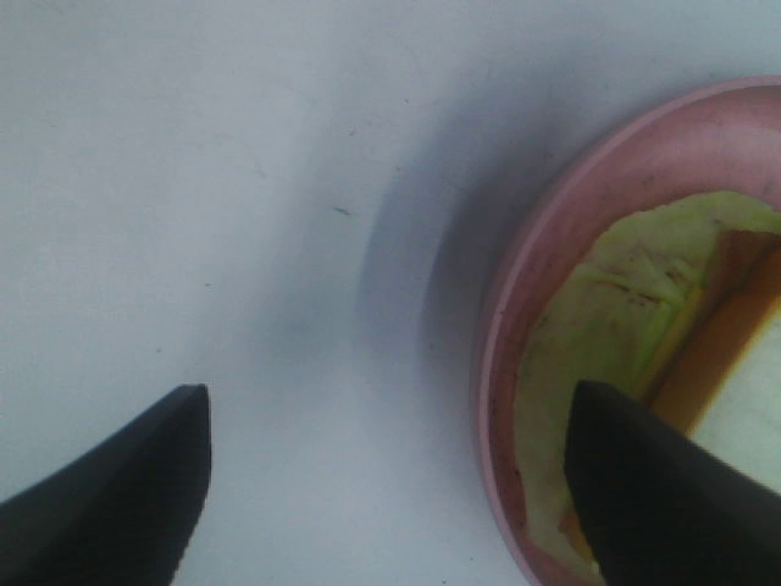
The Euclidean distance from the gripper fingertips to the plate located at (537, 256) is 10.9 cm.
